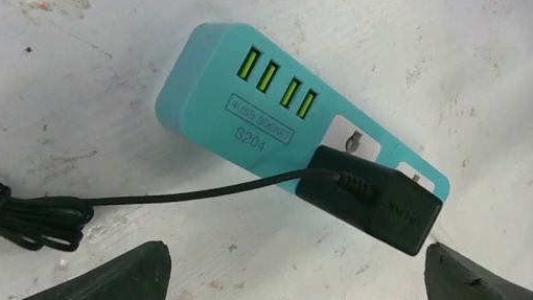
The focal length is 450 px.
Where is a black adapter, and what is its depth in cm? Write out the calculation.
Position in the image: (389, 206)
Opposite edges: (354, 226), (384, 166)
Span in the image = sqrt((384 - 354)^2 + (226 - 166)^2) = 67 px
Real span: about 2.5 cm
Depth = focal length * real span / span in the image = 450 * 2.5 / 67 = 16.8 cm
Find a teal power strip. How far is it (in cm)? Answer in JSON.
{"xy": [244, 99], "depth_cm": 17.5}
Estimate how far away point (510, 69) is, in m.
0.306
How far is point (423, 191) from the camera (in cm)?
17.5
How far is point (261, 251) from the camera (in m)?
0.237
